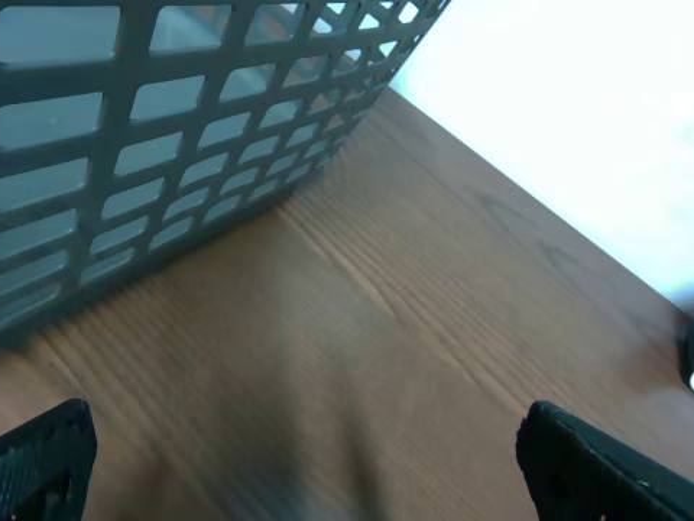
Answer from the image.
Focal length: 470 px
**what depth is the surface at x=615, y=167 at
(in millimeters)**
554 millimetres

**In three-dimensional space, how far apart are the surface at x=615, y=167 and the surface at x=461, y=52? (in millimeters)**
217 millimetres

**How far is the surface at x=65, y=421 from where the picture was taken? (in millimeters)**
80 millimetres

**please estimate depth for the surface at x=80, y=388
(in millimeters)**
204 millimetres

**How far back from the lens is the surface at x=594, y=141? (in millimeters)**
549 millimetres

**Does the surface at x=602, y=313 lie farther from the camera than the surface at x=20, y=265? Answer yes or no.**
Yes

